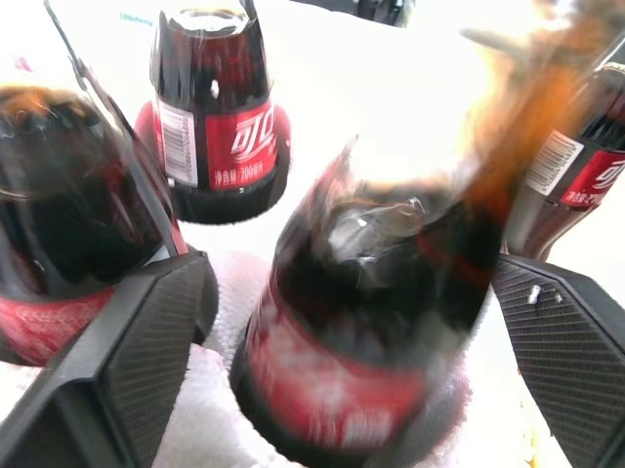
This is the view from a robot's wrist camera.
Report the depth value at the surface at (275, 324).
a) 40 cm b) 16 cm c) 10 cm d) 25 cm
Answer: c
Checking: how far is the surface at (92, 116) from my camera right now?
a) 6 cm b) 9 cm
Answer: b
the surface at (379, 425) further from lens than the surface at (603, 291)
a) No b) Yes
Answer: b
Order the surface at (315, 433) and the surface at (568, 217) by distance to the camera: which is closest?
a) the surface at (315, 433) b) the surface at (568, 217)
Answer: a
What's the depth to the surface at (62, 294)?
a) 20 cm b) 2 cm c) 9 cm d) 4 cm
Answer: c
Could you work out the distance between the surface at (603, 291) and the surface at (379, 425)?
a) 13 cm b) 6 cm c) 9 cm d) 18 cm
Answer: b
